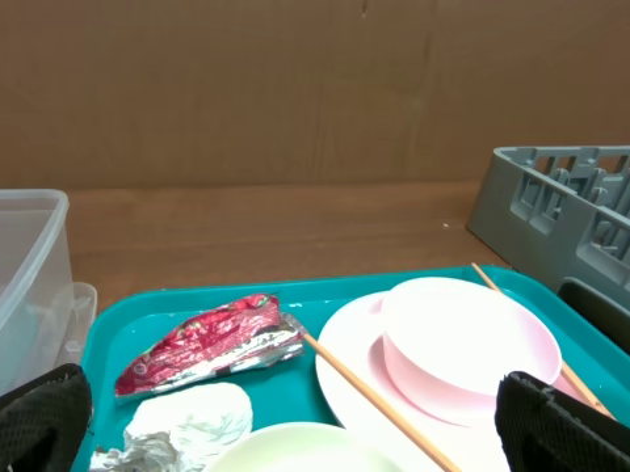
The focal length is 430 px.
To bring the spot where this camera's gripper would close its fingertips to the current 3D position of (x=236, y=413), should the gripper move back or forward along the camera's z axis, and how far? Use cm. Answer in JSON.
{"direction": "forward", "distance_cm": 15.7}

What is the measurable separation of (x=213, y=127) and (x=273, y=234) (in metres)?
0.184

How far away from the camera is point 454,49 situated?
59.5 cm

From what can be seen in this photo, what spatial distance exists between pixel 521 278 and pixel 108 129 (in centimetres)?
52.0

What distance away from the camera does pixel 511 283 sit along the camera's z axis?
44.0 centimetres

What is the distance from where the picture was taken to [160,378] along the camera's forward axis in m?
0.274

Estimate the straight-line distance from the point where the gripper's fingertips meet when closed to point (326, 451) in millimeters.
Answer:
149

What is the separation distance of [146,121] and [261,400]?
1.348 feet

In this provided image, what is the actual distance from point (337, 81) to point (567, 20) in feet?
1.124

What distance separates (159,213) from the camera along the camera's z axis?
0.522 meters

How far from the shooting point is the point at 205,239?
477mm

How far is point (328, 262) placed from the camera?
45.6 centimetres

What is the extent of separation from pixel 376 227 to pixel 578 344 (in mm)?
245

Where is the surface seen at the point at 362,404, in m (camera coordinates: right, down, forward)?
(0.032, 0.113, 0.285)

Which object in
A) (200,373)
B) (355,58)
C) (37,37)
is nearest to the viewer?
(200,373)

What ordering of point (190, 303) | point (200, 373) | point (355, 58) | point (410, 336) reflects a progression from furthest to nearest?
point (355, 58), point (190, 303), point (410, 336), point (200, 373)

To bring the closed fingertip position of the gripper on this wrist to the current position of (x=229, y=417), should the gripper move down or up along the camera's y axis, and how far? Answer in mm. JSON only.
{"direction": "down", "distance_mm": 72}

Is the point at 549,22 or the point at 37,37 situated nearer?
the point at 37,37

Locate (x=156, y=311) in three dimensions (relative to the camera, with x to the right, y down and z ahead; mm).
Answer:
(-135, 64, 357)

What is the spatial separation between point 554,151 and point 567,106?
0.193 metres

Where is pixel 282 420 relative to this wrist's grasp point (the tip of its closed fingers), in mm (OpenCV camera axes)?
(-16, 87, 183)

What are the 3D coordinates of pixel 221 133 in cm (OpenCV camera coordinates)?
(-12.9, -14.1, 57.7)

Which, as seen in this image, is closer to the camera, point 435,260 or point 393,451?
point 393,451

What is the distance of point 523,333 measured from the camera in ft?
1.065

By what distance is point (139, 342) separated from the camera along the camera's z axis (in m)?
0.326

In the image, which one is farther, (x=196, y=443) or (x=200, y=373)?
(x=200, y=373)

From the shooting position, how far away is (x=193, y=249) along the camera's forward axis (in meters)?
0.456
